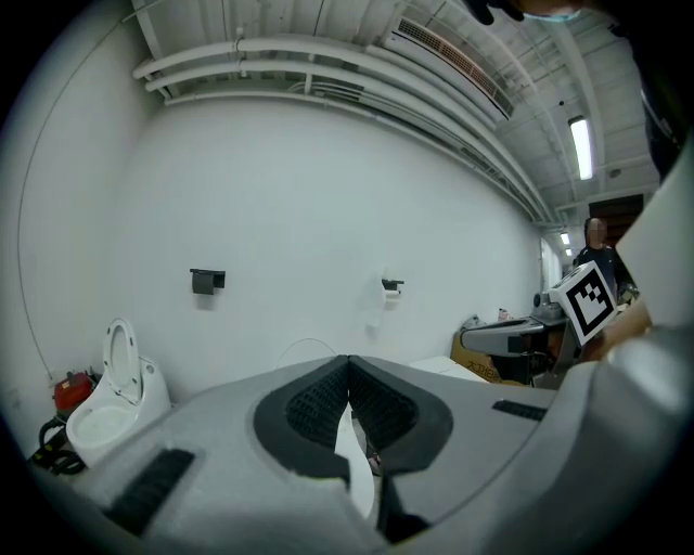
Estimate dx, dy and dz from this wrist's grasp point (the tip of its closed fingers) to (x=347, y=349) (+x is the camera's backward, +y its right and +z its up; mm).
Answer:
(-971, -3, -454)

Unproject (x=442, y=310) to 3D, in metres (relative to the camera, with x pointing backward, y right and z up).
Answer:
(-1.356, 0.876, -0.310)

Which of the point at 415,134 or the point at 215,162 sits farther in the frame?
the point at 415,134

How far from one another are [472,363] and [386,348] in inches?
32.98

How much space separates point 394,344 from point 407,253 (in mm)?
719

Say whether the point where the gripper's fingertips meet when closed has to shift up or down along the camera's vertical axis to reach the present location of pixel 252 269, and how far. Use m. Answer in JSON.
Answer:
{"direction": "up", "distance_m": 0.097}

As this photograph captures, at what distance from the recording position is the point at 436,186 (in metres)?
1.353

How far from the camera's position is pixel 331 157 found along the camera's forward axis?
104.7 cm

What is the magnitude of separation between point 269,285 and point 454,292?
1.580 m

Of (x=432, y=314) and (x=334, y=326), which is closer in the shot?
(x=334, y=326)

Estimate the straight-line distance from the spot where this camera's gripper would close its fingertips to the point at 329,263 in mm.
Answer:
953

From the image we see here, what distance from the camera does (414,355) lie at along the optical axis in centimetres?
126.3

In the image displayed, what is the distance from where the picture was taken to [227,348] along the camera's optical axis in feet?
2.770

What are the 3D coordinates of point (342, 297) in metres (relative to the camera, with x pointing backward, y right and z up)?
(-1.071, -0.031, -0.138)

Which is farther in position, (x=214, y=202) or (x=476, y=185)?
(x=476, y=185)

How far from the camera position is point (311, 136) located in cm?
100.1

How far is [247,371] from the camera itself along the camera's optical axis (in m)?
0.877

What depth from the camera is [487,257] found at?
161.0 cm

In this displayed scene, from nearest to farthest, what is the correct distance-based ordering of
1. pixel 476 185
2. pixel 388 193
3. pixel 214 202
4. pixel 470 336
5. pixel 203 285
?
pixel 470 336
pixel 203 285
pixel 214 202
pixel 388 193
pixel 476 185

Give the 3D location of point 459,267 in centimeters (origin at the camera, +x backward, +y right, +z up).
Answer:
(-142.6, 110.3, 9.3)

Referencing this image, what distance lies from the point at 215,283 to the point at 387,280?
42.68 inches

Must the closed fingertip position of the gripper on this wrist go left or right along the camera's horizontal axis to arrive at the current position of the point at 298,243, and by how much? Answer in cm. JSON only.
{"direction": "left", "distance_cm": 30.8}

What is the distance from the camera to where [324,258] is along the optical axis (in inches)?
40.79

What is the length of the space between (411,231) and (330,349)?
1.085 meters

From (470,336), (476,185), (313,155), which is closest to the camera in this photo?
(470,336)

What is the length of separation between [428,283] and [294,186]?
1.266 metres

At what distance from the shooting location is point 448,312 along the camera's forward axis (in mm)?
1381
